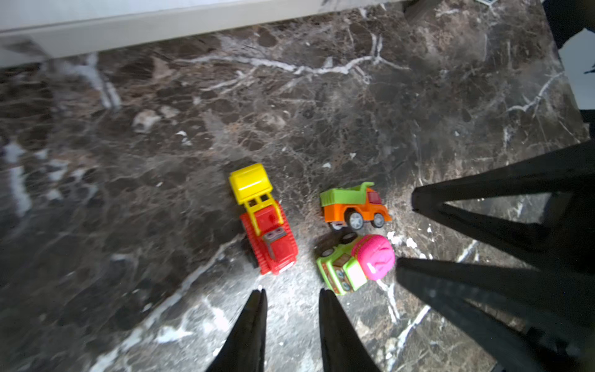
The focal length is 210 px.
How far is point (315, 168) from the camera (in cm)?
17.9
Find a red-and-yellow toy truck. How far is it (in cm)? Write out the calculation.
Position in the image: (265, 223)
Endpoints: (244, 168), (283, 270)
Size in pixels = √((283 - 244)² + (270 - 168)²) = 109 px
Physical size ≈ 6.7 cm
Distance = focal length · physical size / size in pixels = 210 · 6.7 / 109 = 12.9 cm
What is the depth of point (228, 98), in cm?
16.0
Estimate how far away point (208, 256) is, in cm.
14.4
